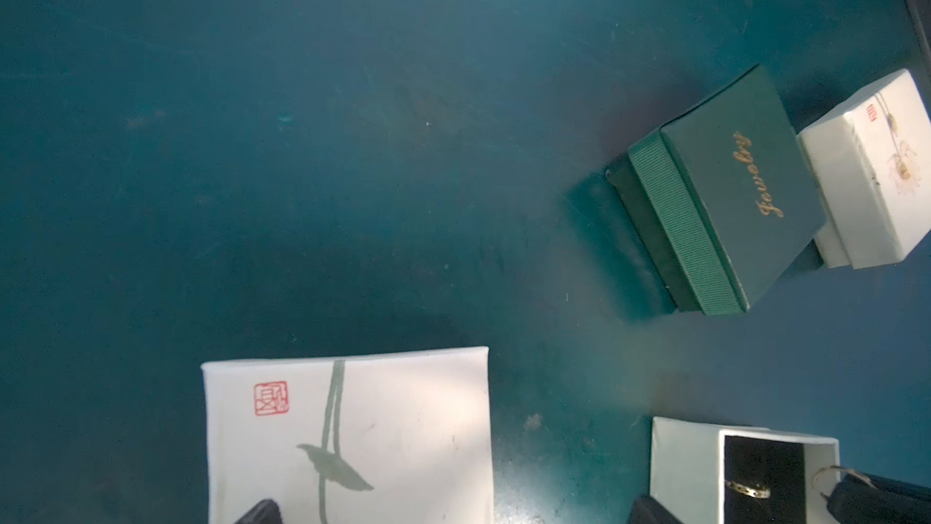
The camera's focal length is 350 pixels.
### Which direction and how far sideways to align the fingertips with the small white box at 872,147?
The lateral move that lines the hand up with the small white box at 872,147 is 0.228 m to the right.

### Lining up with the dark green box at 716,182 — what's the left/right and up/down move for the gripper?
Before approaching the dark green box at 716,182, the arm must first move 0.111 m to the right and 0.061 m up.

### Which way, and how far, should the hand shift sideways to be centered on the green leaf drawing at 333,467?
I need to move sideways to line up with the green leaf drawing at 333,467, and the move is 0.036 m to the left.

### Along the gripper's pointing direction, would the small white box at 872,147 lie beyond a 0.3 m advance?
No.

